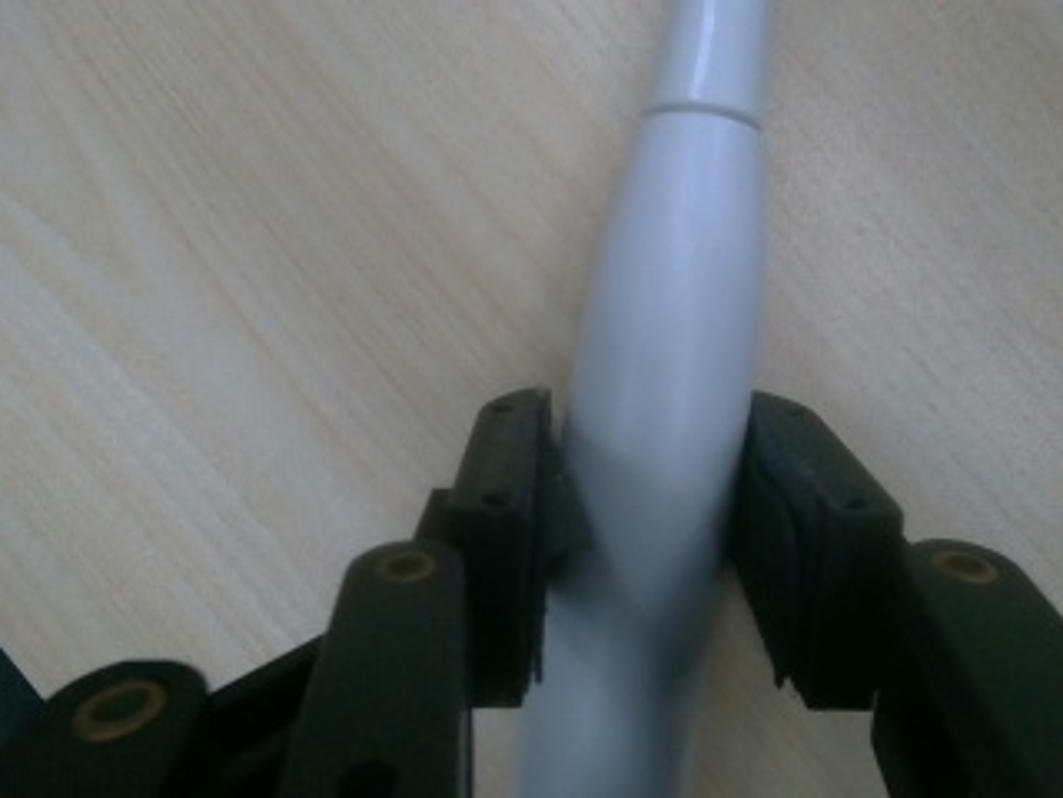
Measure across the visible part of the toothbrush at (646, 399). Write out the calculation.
Real size ≈ 2.1 cm
Edges: (574, 387), (744, 415)
Size in pixels = √((744 - 574)² + (415 - 387)²) = 172 px
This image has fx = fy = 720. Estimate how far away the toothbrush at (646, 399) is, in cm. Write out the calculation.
Distance = focal length · real size / size in pixels = 720 · 2.1 / 172 = 8.8 cm
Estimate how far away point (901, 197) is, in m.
0.111
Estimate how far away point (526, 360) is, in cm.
11.9
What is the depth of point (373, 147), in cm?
11.8
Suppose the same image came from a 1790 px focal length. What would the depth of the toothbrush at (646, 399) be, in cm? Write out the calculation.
Distance = focal length · real size / size in pixels = 1790 · 2.1 / 172 = 21.9 cm
